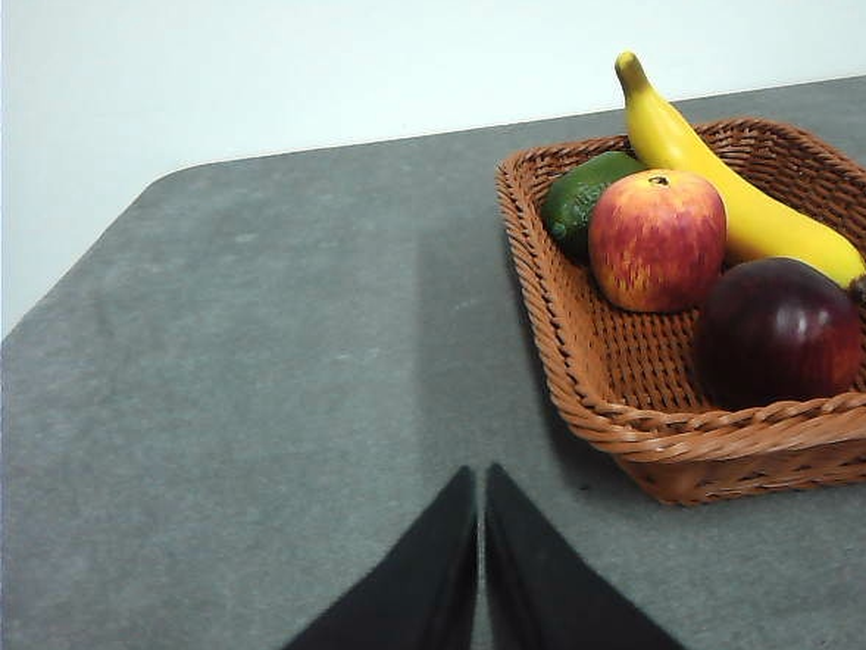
Suppose the image is mirrored across its vertical midline. Is the banana seen at 735,193 then right or left of centre?
left
Drag the banana seen at 735,193 horizontally toward the nearest side edge of the frame. Which of its sides is at the back, left or right?
left
